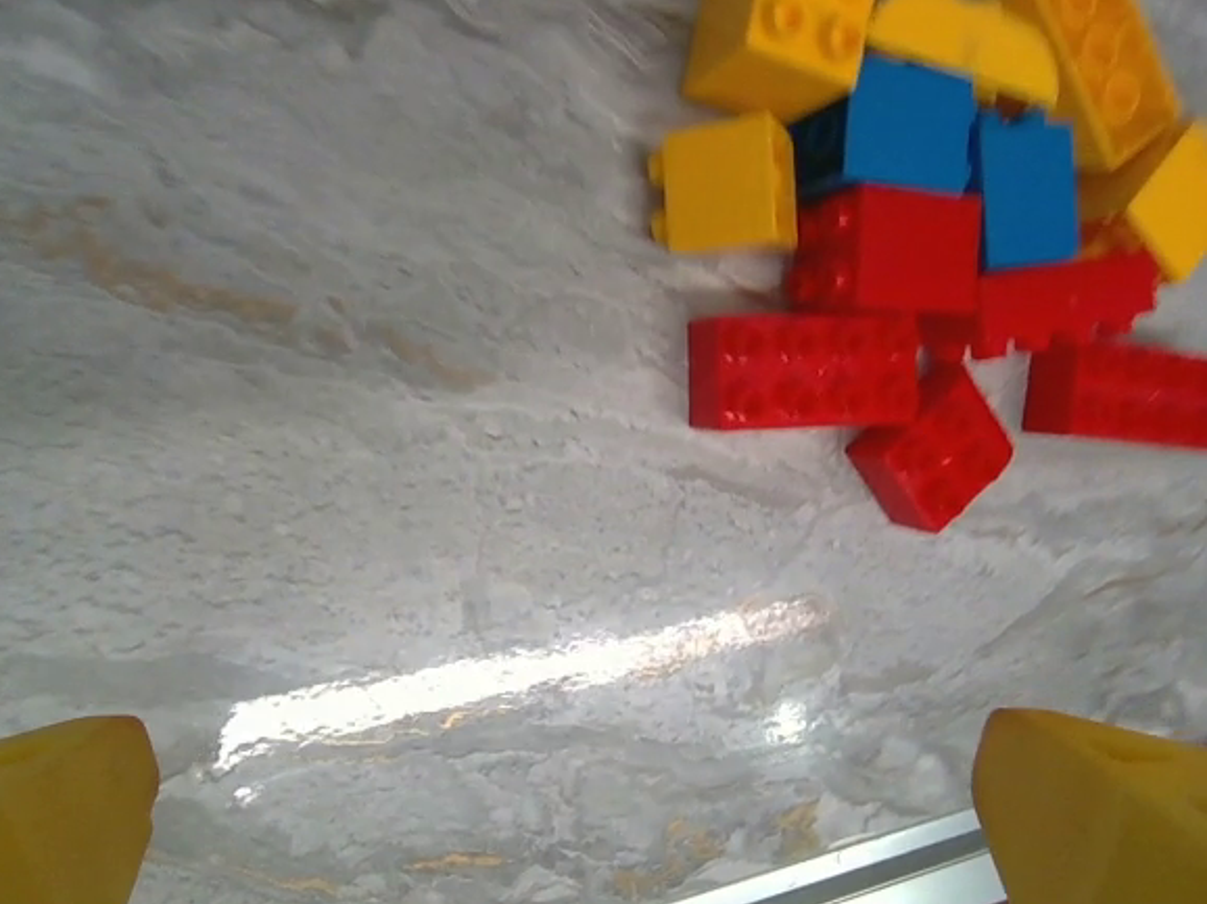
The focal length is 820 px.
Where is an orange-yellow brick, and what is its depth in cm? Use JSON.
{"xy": [1116, 90], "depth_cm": 24.4}
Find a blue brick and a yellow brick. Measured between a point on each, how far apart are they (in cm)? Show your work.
Blue brick: at (898, 132), depth ≈ 21.5 cm
Yellow brick: at (782, 17), depth ≈ 19.5 cm
Offset in the image plane ≈ 4.2 cm
Depth offset = 21.5 - 19.5 = 2.0 cm
Distance = sqrt(offset in the image plane^2 + depth offset^2) = sqrt(4.2^2 + 2.0^2) = 4.7 cm
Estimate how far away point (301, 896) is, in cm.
22.1
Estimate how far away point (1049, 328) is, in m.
0.234
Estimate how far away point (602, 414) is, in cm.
23.2
